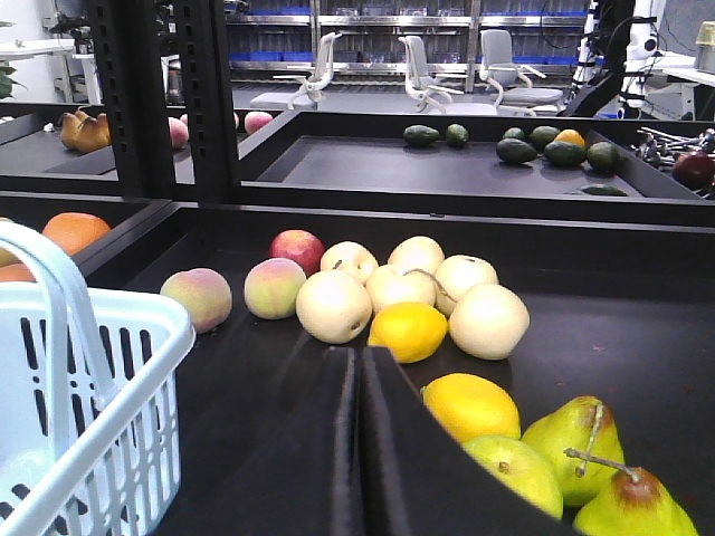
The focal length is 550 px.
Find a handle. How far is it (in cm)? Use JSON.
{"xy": [58, 276], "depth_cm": 27.1}
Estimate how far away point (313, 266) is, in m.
0.75
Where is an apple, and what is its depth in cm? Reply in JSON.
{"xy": [333, 306], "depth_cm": 60.0}
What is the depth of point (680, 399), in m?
0.55
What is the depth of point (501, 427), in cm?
44.0
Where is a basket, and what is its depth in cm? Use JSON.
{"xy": [91, 356], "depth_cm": 29.1}
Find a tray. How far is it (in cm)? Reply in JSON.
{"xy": [619, 296], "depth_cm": 73.9}
